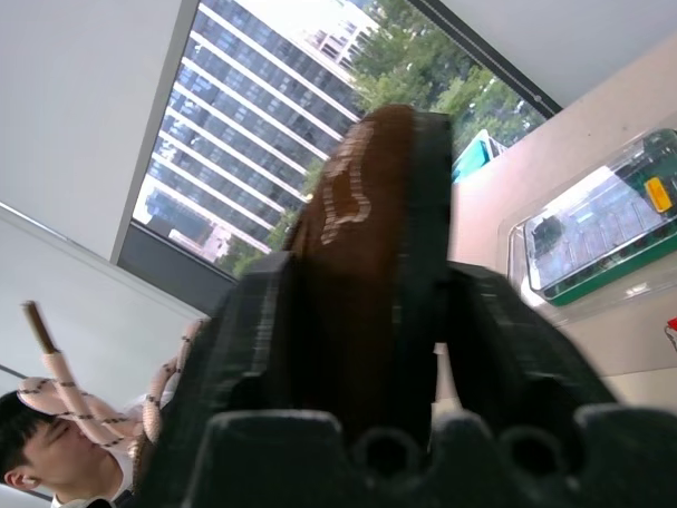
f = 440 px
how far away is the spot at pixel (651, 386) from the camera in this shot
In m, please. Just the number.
0.280
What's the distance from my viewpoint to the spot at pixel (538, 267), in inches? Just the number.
16.2
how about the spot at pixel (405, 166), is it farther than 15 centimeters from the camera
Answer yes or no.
no
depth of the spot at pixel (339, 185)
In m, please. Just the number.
0.097
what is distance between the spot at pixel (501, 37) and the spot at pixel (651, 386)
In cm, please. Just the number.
68.1
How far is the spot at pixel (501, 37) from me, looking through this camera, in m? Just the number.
0.769
